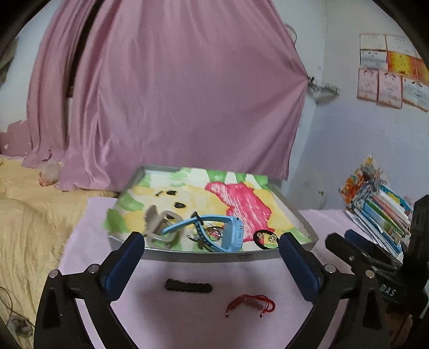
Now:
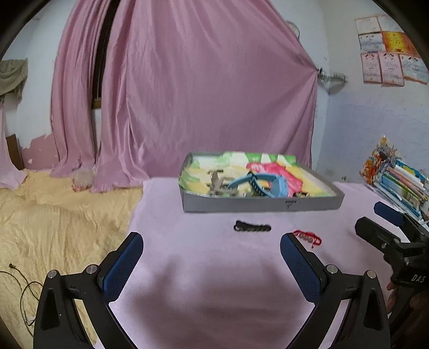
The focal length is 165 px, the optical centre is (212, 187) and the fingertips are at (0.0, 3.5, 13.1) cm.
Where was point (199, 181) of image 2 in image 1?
[141, 209]
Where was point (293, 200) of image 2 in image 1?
[248, 254]
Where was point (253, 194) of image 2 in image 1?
[198, 238]
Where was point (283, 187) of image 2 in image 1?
[237, 236]
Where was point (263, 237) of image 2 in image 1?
[201, 304]
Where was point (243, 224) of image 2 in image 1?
[176, 282]
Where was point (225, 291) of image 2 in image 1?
out of view
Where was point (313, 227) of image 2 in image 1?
[268, 287]
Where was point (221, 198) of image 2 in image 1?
[152, 250]
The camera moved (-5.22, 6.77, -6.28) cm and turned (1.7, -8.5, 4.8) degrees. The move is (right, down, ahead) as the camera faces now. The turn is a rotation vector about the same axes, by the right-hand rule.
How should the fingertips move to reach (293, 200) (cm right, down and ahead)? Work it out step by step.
Same point in image 1: (248, 254)
Lens distortion: small
With the camera's turn undone = (248, 254) rotated by (-1.7, 8.5, -4.8) degrees = (281, 259)
Disparity in y = 259 − 200 = 59 px
Pixels from centre = 259 − 187 = 72 px
Depth = (focal length × move down − pixels from centre × move ahead) ÷ disparity = (165 × 6.77 − 72 × (-6.28)) ÷ 59 = (1117.05 − (-452.16)) ÷ 59 = 1569.21 ÷ 59 = 26.6 cm
Right of the camera ≈ 14.4 cm
Down from the camera ≈ 2.4 cm
From the fingertips = (right, down, depth) − fingertips = (14.4, 2.4, 26.6) − (0.0, 3.5, 13.1) = (14.4, -1.1, 13.5) cm
Between the fingers? no
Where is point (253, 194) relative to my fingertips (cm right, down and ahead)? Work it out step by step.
Same point in image 1: (198, 238)
Lens distortion: small
With the camera's turn undone = (198, 238) rotated by (-1.7, 8.5, -4.8) degrees = (227, 243)
Disparity in y = 243 − 194 = 49 px
Pixels from centre = 243 − 187 = 56 px
Depth = (focal length × move down − pixels from centre × move ahead) ÷ disparity = (165 × 6.77 − 56 × (-6.28)) ÷ 49 = (1117.05 − (-351.68)) ÷ 49 = 1468.73 ÷ 49 = 30.0 cm
Right of the camera ≈ 7.7 cm
Down from the camera ≈ 1.3 cm
From the fingertips = (right, down, depth) − fingertips = (7.7, 1.3, 30.0) − (0.0, 3.5, 13.1) = (7.7, -2.2, 16.9) cm
Between the fingers? no
